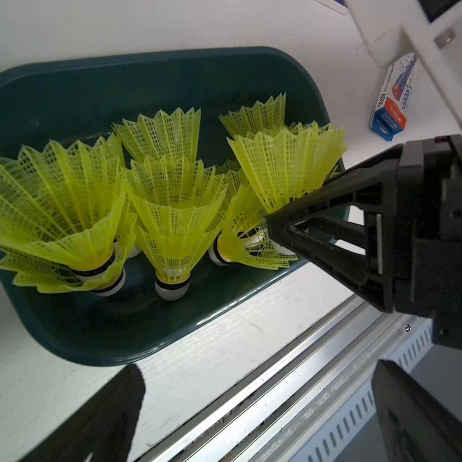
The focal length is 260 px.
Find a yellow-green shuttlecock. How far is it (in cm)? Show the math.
Position in the image: (288, 162)
Edge pixels: (246, 177), (343, 129)
Apparent span = sqrt((343 - 246)^2 + (177 - 129)^2) = 108 px
Physical span ≈ 7.1 cm
Distance from the camera = focal length * physical span / apparent span = 260 * 7.1 / 108 = 17.1 cm
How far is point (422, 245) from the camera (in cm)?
9.5
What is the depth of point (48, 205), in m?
0.145
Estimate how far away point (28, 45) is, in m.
0.189
